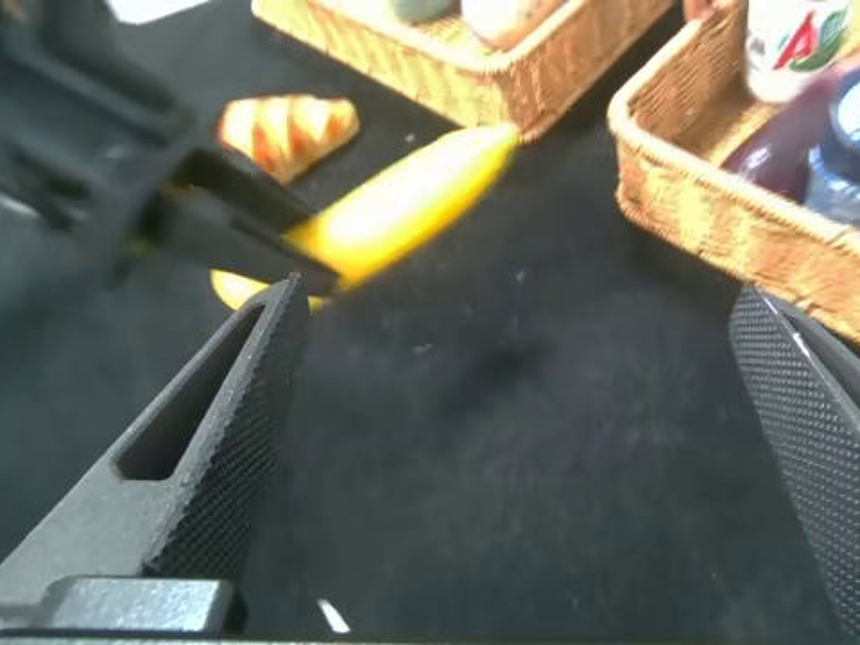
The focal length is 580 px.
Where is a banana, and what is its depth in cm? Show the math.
Pixel: (391, 215)
Edge pixels: (389, 167), (433, 236)
Size in pixels = √((433 - 389)² + (236 - 167)²) = 82 px
Real size ≈ 3.8 cm
Depth = focal length × real size / size in pixels = 580 × 3.8 / 82 = 26.9 cm
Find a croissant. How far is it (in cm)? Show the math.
Pixel: (283, 131)
Edge pixels: (286, 95), (292, 177)
Size in pixels = √((292 - 286)² + (177 - 95)²) = 82 px
Real size ≈ 6.2 cm
Depth = focal length × real size / size in pixels = 580 × 6.2 / 82 = 43.9 cm
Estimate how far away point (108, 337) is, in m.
0.425
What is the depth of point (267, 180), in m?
0.287
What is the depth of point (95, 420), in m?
0.391
